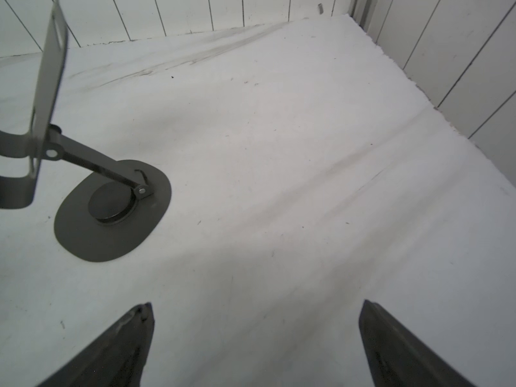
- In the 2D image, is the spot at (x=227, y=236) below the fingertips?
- no
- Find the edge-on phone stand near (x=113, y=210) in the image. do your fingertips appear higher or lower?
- lower
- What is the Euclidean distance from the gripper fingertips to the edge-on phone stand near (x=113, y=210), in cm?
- approximately 13.5 centimeters
